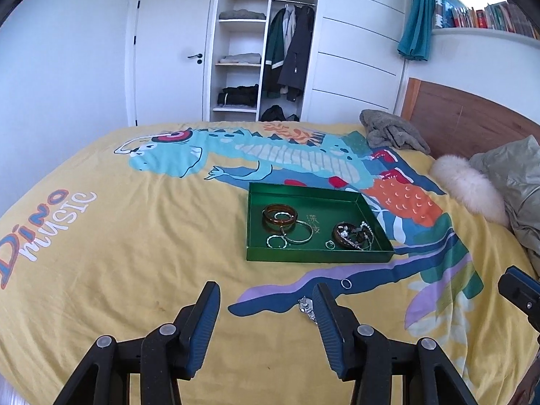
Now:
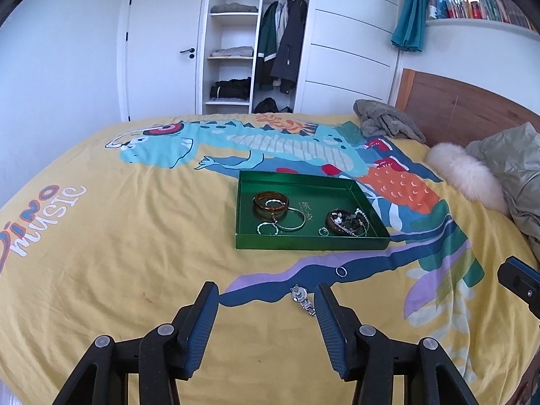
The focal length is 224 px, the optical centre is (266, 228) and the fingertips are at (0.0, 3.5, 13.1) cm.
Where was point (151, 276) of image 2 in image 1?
[163, 285]
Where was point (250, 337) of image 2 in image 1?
[260, 346]
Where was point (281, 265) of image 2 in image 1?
[290, 277]
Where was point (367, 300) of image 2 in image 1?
[370, 311]
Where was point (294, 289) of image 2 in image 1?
[302, 300]
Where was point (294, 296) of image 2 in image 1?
[301, 307]
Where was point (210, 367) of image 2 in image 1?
[220, 374]
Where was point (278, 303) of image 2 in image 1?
[286, 313]
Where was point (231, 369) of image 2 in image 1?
[241, 376]
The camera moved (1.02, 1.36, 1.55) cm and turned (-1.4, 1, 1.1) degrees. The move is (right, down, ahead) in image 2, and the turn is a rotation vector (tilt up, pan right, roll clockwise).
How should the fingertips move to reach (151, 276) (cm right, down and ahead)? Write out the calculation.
In image 1: (163, 285)
Lens distortion: too large to triangulate
Depth ≈ 31.4 cm
Right of the camera ≈ -18.2 cm
Down from the camera ≈ 7.6 cm
From the fingertips = (right, down, depth) - fingertips = (-18.2, 7.6, 31.4) - (0.0, 3.5, 13.1) = (-18.2, 4.1, 18.3) cm
Between the fingers? no
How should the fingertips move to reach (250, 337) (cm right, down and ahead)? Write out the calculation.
In image 1: (260, 346)
Lens distortion: too large to triangulate
Depth ≈ 26.8 cm
Right of the camera ≈ -2.1 cm
Down from the camera ≈ 14.4 cm
From the fingertips = (right, down, depth) - fingertips = (-2.1, 14.4, 26.8) - (0.0, 3.5, 13.1) = (-2.1, 10.9, 13.7) cm
Between the fingers? no
